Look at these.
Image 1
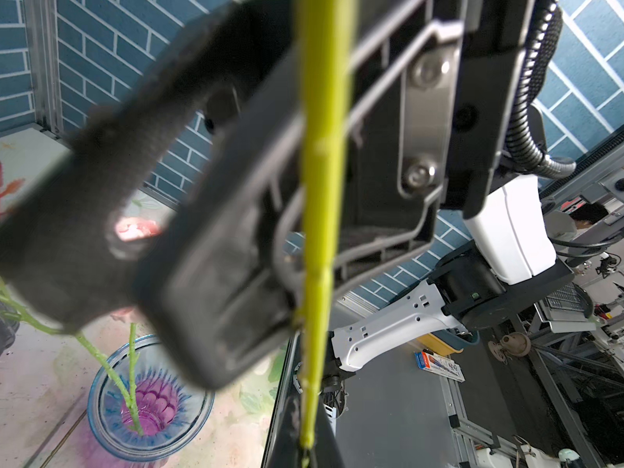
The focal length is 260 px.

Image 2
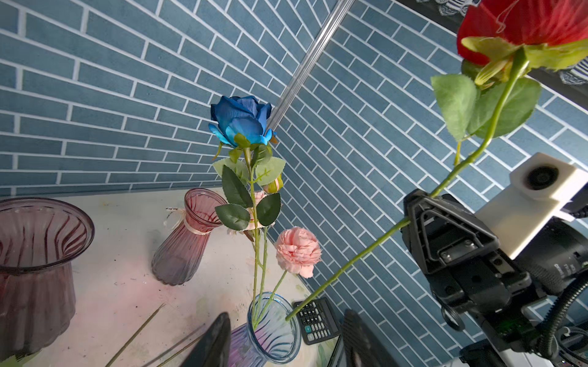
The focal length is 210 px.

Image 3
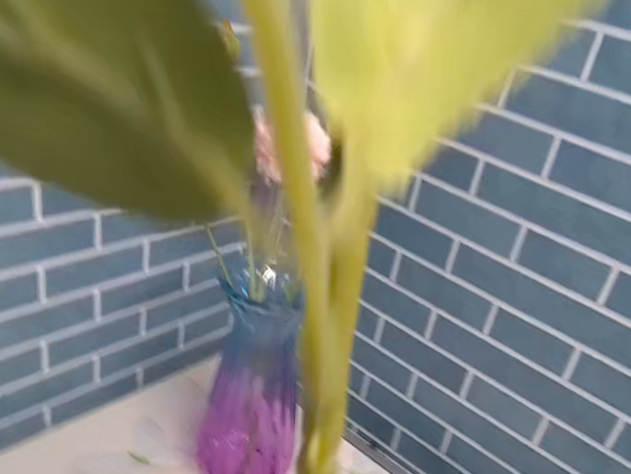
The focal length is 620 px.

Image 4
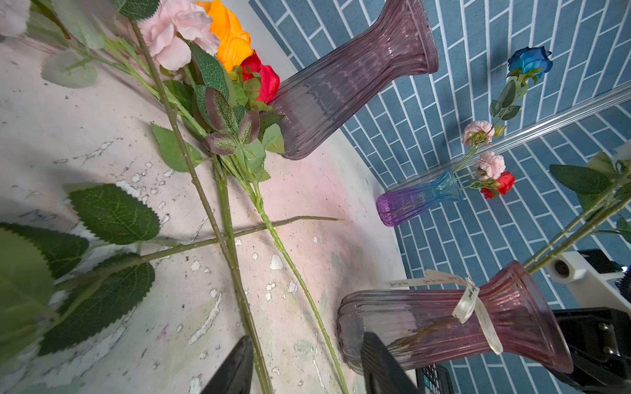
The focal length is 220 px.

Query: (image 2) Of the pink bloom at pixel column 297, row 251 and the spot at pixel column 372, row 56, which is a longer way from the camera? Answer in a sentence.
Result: Of the pink bloom at pixel column 297, row 251 and the spot at pixel column 372, row 56, the more distant from the viewpoint is the spot at pixel column 372, row 56.
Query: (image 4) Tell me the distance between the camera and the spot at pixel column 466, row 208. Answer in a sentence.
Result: From the lens, the spot at pixel column 466, row 208 is about 80.0 centimeters away.
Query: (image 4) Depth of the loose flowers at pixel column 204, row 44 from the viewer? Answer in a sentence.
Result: Along the camera's viewing axis, the loose flowers at pixel column 204, row 44 are 20.8 centimeters out.
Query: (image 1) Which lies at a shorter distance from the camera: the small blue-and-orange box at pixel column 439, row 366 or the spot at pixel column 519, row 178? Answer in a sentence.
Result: In the comparison between the small blue-and-orange box at pixel column 439, row 366 and the spot at pixel column 519, row 178, the closer to the camera is the spot at pixel column 519, row 178.
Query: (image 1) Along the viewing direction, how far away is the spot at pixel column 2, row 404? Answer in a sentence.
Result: The spot at pixel column 2, row 404 sits 29.9 centimeters from the camera.
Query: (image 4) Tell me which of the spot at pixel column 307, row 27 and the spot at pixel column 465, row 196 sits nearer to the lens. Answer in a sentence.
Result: Comparing the spot at pixel column 307, row 27 and the spot at pixel column 465, row 196, the smaller distance from the camera belongs to the spot at pixel column 307, row 27.
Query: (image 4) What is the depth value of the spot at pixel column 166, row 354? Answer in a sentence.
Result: Measured from the camera, the spot at pixel column 166, row 354 is 13.3 centimeters away.
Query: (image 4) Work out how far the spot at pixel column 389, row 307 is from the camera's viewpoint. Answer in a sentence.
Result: Along the camera's viewing axis, the spot at pixel column 389, row 307 is 27.1 centimeters out.
